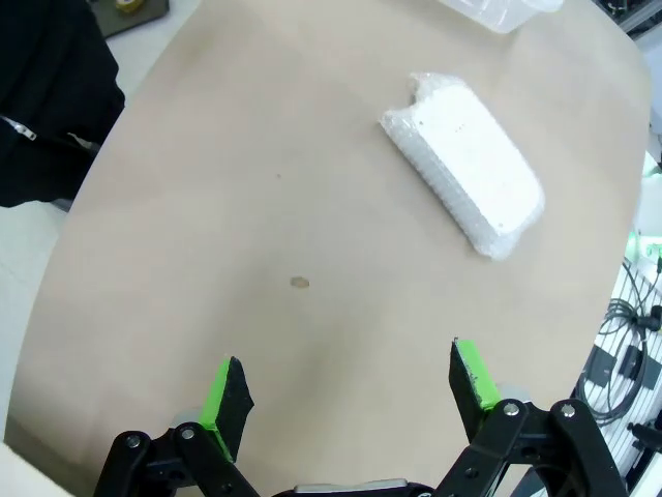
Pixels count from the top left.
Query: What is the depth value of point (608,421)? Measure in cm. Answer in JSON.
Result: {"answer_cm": 51}
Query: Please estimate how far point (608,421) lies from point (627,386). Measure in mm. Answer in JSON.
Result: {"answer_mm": 90}
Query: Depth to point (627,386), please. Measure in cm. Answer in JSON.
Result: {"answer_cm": 54}
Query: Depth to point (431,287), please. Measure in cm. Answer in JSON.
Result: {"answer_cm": 35}
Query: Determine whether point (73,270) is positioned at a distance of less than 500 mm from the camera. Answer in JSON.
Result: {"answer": true}
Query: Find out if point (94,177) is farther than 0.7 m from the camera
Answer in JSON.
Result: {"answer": false}
